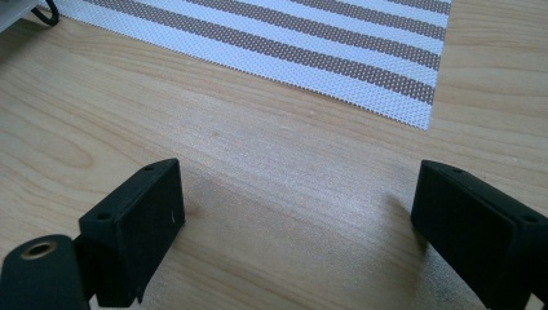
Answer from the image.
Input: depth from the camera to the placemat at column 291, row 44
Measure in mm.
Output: Approx. 144 millimetres.
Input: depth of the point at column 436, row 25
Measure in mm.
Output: Approx. 152 millimetres.
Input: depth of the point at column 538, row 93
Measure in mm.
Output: Approx. 130 millimetres.
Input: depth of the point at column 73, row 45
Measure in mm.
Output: Approx. 144 millimetres.
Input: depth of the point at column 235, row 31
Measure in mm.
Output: Approx. 148 millimetres.
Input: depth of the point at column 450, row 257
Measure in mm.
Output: Approx. 73 millimetres.
